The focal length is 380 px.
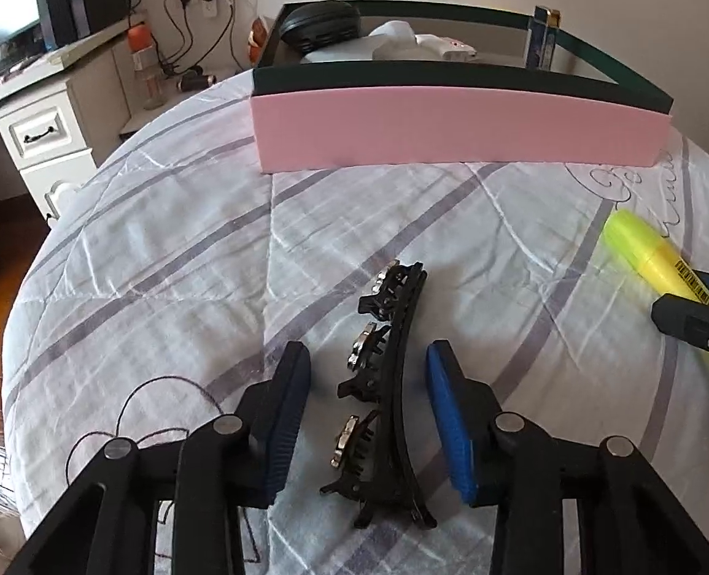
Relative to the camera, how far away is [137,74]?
82.6cm

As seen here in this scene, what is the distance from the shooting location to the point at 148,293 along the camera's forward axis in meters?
0.14

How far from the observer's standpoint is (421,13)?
0.31 m

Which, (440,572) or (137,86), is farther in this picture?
(137,86)

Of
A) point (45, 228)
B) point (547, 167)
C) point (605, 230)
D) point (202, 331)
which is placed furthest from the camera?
point (45, 228)

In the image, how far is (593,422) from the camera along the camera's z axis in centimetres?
10.3

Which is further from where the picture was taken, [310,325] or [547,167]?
[547,167]

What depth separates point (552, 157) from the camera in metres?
0.20

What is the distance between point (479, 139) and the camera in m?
0.19

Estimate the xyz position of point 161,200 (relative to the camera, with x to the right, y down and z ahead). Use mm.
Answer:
(-102, -44, 177)

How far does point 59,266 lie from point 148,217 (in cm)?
5.5

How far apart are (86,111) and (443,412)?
1.01 meters

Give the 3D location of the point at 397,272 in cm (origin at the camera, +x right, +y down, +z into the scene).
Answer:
(1.5, -0.5, 13.6)

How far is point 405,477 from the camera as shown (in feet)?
0.30

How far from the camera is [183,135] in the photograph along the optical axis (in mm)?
222

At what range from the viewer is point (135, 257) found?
150mm

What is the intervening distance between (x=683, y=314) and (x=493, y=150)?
13.7 centimetres

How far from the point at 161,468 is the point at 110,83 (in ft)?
3.64

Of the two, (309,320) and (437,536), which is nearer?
(437,536)

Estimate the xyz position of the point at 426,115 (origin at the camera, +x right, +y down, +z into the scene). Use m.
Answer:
(0.037, -0.088, 0.178)

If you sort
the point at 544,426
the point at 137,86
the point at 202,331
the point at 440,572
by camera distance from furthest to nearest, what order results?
the point at 137,86 > the point at 202,331 > the point at 544,426 > the point at 440,572

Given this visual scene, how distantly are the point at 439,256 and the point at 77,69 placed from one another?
0.97 meters

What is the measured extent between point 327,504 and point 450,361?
2.10 inches
